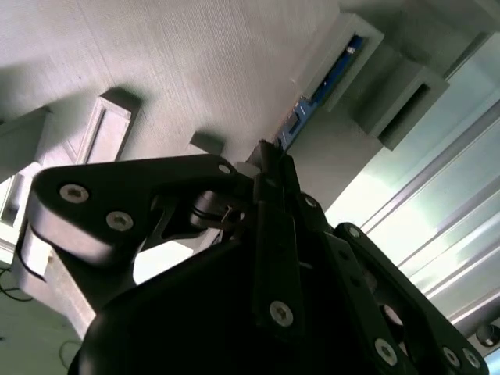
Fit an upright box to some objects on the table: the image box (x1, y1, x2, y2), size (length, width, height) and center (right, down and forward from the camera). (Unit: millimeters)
1. gray rectangular block: [294, 13, 384, 111], [34, 16, 24], [36, -55, 131] mm
2. gray rectangular block: [355, 59, 449, 149], [34, 16, 25], [66, -40, 141] mm

